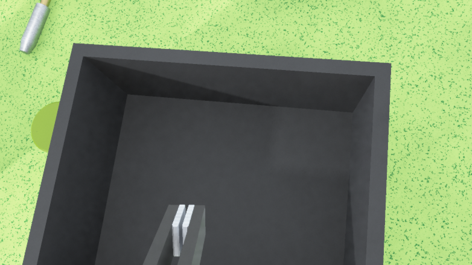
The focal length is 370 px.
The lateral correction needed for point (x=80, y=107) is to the left.
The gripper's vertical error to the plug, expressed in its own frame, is 6.3 centimetres up.
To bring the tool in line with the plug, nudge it left.
